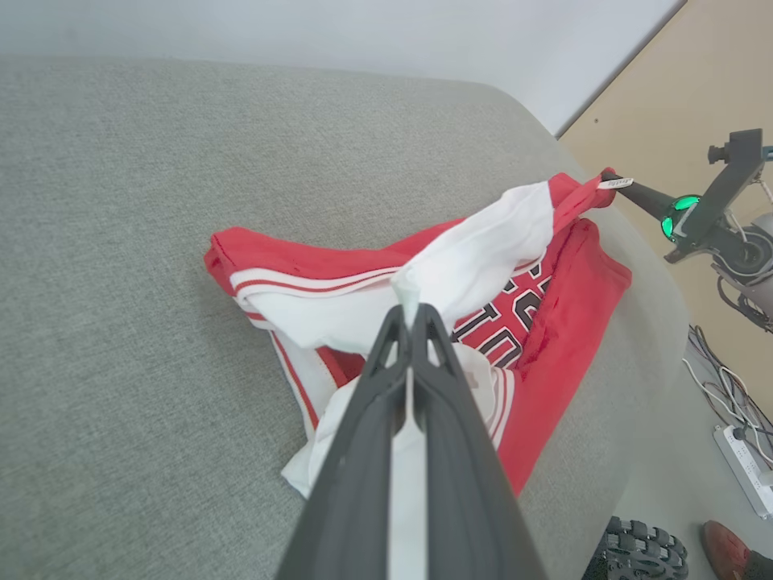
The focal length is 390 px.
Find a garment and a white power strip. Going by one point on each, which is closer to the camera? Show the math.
Garment: at (560, 295), depth ≈ 36.9 cm
White power strip: at (735, 449), depth ≈ 112.3 cm
Depths: 36.9 < 112.3
Closer to the camera: garment
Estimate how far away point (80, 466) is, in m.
0.15
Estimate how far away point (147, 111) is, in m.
0.28
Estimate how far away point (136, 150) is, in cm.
25.5
